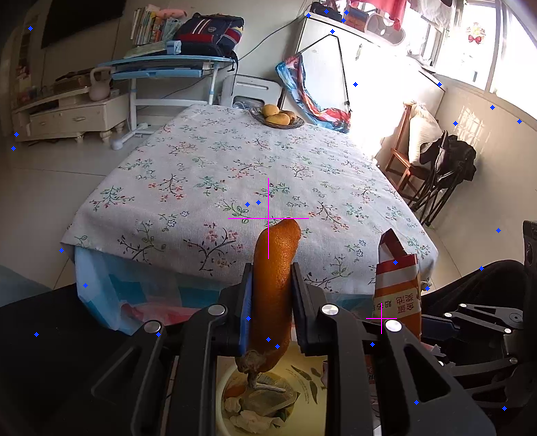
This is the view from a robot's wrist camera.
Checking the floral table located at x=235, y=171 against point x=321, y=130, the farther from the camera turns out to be point x=321, y=130.
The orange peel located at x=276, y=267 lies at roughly 0.11 meters from the camera.
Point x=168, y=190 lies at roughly 0.23 meters from the camera.
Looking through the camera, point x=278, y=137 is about 0.44 meters away.
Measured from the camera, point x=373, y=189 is 0.35 meters away.
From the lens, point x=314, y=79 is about 1.05 meters away.
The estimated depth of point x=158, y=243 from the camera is 0.19 meters.
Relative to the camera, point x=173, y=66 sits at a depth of 0.81 meters.
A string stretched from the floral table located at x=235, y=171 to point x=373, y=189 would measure 0.24 meters.
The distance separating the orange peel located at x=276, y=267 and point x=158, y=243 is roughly 0.14 meters.
